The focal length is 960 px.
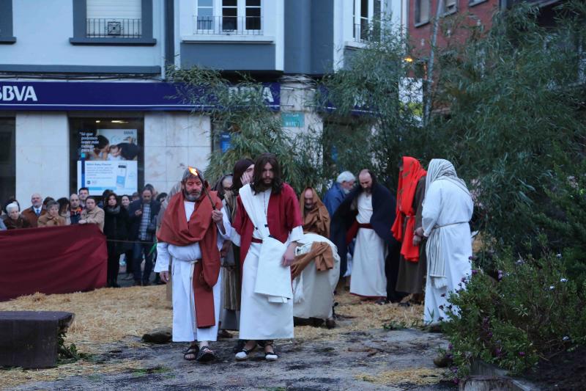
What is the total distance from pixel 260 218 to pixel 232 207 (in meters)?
0.76

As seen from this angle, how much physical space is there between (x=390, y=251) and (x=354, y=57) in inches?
134

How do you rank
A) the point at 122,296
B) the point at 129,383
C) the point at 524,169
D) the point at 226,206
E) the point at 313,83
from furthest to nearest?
the point at 313,83 > the point at 122,296 > the point at 524,169 > the point at 226,206 > the point at 129,383

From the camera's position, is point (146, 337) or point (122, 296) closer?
point (146, 337)

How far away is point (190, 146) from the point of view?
834 inches

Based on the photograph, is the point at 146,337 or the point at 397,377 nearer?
the point at 397,377

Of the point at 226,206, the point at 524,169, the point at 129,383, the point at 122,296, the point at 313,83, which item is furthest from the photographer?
the point at 313,83

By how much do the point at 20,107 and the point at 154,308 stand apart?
359 inches

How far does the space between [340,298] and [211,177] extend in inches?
116

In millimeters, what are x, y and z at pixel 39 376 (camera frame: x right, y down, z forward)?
(-2203, 1571, 8312)

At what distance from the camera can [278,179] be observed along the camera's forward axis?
9172 millimetres

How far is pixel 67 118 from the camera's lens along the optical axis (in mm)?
21438

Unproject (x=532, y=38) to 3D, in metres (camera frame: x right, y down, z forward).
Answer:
(3.69, -2.42, 14.77)

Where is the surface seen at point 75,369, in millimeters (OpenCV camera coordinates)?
(-1970, 1569, 8656)

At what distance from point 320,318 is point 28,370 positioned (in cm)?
386

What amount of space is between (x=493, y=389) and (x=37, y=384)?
3.75 metres

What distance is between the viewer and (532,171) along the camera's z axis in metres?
12.8

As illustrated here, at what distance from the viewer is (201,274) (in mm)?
9148

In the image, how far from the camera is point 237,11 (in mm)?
20609

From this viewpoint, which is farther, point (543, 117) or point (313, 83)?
point (313, 83)

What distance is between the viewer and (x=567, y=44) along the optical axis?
47.0 ft

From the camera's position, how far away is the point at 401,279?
13250 millimetres

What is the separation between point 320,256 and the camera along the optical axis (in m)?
11.3
